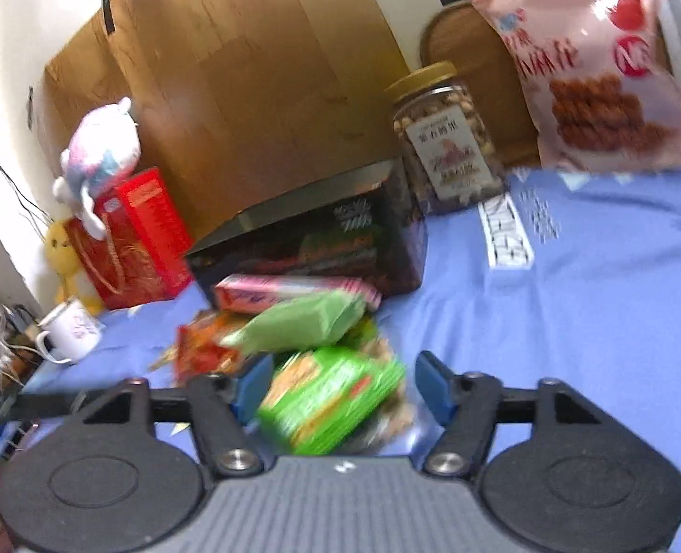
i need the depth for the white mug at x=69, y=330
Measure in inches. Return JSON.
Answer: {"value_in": 16.8}
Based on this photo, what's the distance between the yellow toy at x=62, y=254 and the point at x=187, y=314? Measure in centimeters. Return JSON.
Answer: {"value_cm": 37.3}
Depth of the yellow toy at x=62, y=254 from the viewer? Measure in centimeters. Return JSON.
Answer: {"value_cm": 51.8}
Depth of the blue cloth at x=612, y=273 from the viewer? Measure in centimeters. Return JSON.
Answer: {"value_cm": 17.1}
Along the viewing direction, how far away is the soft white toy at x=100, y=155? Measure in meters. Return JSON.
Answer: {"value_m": 0.404}
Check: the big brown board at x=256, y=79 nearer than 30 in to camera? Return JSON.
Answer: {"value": true}
